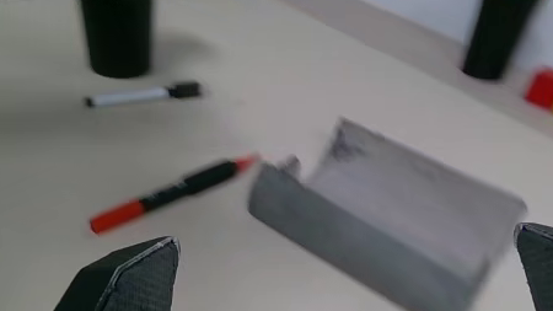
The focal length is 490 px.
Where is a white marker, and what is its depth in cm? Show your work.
Position in the image: (140, 94)
Edges: (85, 100), (202, 88)
Span in pixels = √((202 - 85)² + (100 - 88)²) = 118 px
Real span ≈ 10.4 cm
Distance from the camera = focal length · real span / span in pixels = 490 · 10.4 / 118 = 43.2 cm
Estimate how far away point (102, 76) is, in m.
0.460
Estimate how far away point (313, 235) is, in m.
0.302
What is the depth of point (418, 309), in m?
0.278
